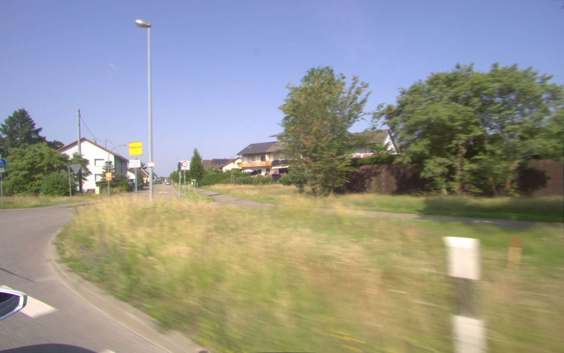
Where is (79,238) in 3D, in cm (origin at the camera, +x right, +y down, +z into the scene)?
(-372, 100, 528)

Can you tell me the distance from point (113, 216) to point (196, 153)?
23.5m

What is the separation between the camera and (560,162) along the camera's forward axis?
43.2 feet

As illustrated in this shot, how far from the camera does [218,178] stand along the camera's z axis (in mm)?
59722

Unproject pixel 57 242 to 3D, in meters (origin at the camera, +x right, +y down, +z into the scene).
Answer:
(-4.66, 1.21, 5.98)

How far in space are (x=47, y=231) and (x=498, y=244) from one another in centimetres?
1113

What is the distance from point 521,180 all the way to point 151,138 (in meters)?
20.6

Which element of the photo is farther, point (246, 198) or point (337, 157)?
point (246, 198)

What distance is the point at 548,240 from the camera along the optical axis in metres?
5.54

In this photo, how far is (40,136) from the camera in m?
71.6

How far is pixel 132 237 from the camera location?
5.01m

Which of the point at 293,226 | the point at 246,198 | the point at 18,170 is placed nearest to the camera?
the point at 293,226

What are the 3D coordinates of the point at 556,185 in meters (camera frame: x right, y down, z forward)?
(15.26, 0.17, 16.05)

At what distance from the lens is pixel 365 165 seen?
22.2 metres

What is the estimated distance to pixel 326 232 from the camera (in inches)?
281

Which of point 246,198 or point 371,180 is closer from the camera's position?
point 371,180

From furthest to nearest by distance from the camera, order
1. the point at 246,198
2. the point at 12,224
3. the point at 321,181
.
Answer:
the point at 246,198
the point at 321,181
the point at 12,224

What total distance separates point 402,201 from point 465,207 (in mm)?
2804

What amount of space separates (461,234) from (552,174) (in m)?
15.1

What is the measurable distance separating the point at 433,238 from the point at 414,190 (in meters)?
15.0

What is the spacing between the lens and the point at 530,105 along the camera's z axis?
538 inches

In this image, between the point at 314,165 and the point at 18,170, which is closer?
the point at 314,165

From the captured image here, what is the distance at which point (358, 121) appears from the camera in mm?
18421
